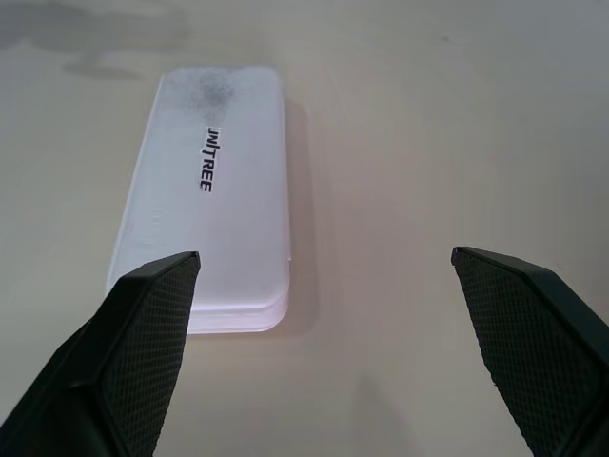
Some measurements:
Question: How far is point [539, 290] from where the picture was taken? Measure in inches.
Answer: 2.7 in

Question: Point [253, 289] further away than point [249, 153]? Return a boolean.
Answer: false

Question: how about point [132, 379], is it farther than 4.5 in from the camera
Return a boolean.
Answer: false

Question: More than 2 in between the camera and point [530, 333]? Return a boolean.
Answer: true

